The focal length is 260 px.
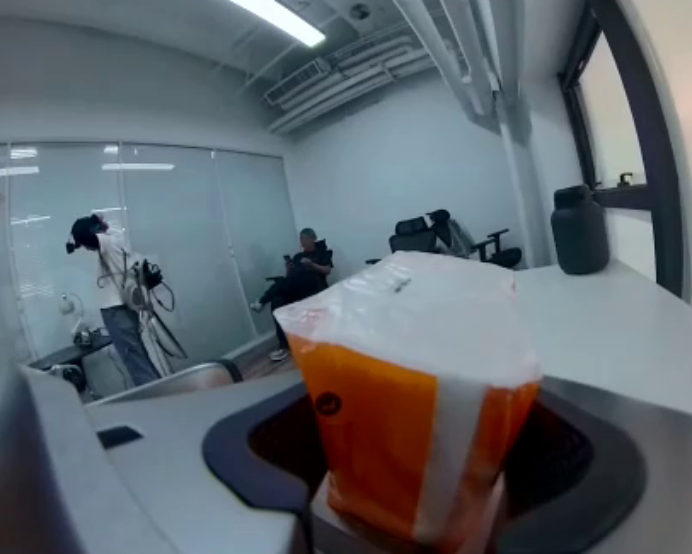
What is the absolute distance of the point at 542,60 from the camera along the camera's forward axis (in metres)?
0.882

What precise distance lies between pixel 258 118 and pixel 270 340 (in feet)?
9.915

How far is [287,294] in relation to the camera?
305.2cm

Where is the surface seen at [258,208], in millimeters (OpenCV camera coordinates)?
(-1208, -884, 3489)

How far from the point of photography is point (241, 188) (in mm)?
3286

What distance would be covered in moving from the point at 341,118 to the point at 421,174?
58.48 inches

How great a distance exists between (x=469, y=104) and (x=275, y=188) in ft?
9.325

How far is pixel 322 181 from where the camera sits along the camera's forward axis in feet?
12.034

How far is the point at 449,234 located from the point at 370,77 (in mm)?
2080

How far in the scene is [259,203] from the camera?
3513 millimetres

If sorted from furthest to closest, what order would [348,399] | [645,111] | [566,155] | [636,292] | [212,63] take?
[212,63], [566,155], [645,111], [636,292], [348,399]

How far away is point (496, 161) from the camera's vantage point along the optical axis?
2.321 meters

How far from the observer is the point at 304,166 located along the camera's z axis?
380.7 centimetres

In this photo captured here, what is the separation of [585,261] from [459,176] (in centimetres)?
254.0

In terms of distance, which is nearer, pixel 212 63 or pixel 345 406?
pixel 345 406

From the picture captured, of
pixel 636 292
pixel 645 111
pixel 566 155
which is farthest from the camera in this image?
pixel 566 155

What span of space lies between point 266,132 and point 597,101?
3.954m

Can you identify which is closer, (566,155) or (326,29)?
(566,155)

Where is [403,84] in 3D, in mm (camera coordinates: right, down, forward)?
(589, -2443, 2692)

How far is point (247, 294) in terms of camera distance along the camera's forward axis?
10.861 feet

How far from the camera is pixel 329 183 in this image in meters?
3.609

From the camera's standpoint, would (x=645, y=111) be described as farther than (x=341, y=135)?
No

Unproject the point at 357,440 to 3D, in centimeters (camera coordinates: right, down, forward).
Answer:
(0.1, 5.8, 8.7)
